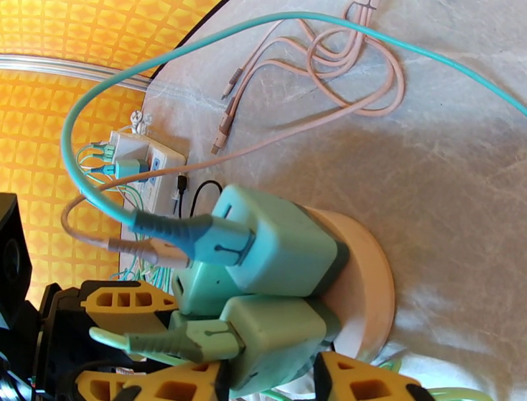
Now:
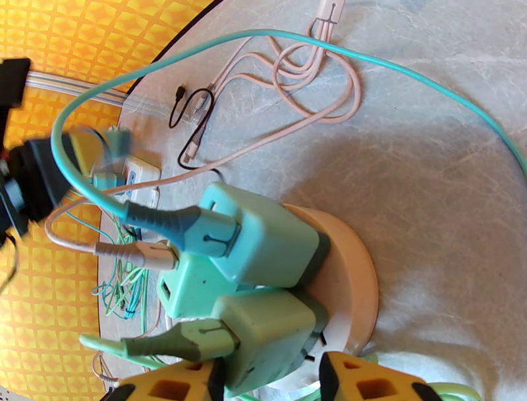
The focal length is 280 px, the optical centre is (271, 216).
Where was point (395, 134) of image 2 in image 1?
[441, 133]
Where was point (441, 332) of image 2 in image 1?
[474, 348]
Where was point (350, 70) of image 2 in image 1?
[391, 59]
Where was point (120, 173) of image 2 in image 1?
[144, 160]
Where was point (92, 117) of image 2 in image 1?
[115, 102]
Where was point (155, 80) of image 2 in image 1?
[179, 65]
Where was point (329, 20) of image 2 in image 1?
[368, 5]
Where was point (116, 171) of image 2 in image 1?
[140, 157]
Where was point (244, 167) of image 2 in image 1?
[275, 158]
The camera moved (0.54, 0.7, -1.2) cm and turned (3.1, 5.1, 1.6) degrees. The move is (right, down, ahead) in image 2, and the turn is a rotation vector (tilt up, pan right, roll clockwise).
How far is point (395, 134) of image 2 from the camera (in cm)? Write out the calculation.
In image 1: (441, 133)
Lens distortion: too large to triangulate
Estimated depth ≈ 13.0 cm
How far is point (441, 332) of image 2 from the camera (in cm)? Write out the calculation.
In image 1: (474, 348)
Lens distortion: too large to triangulate
Estimated depth ≈ 10.1 cm
